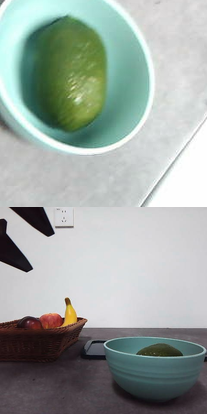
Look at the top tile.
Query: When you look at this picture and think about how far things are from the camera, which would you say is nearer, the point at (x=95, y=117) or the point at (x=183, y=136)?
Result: point at (x=95, y=117)
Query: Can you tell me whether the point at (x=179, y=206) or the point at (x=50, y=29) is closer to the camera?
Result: point at (x=50, y=29)
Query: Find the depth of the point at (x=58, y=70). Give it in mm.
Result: 285
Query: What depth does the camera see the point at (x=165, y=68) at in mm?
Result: 396
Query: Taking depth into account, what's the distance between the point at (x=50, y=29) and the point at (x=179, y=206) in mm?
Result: 180
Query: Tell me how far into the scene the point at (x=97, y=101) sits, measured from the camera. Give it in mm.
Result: 293
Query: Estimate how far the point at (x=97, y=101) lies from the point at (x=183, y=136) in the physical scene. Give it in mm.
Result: 120
